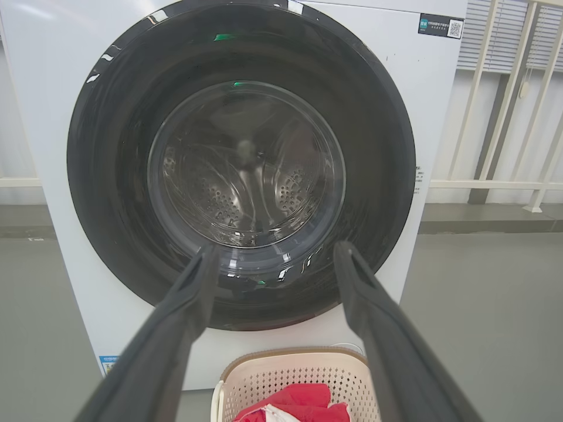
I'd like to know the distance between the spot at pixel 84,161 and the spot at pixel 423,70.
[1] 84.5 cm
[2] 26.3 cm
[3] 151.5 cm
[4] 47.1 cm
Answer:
4
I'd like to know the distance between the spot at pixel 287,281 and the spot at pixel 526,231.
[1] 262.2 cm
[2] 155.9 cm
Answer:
2
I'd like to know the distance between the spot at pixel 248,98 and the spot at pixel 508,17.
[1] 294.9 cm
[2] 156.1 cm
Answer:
2
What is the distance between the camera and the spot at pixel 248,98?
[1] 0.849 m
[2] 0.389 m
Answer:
2
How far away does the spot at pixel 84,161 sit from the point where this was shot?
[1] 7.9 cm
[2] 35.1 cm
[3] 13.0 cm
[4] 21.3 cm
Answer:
2
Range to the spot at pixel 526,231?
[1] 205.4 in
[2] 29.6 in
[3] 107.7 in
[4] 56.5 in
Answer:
4
